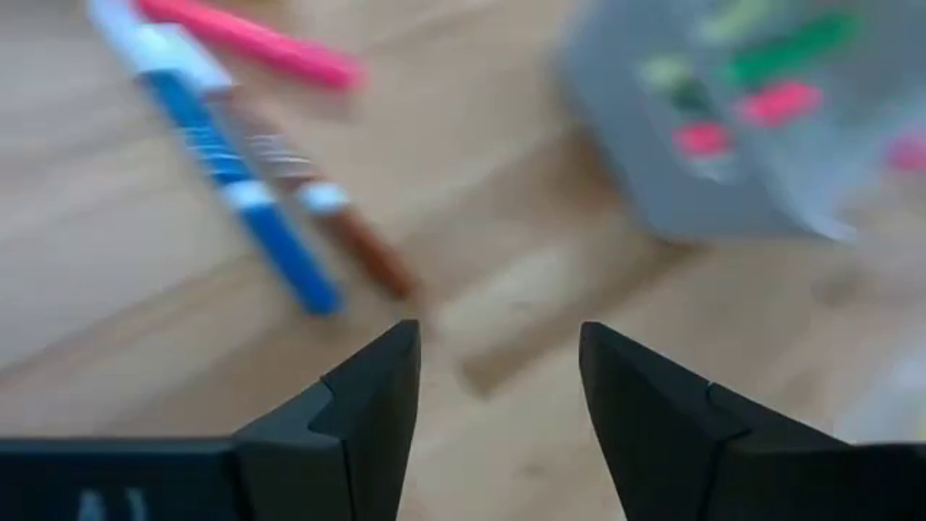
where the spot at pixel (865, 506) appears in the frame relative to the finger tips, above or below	below
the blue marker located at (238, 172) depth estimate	17 centimetres
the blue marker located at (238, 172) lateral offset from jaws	9 centimetres left
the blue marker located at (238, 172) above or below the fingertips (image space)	above
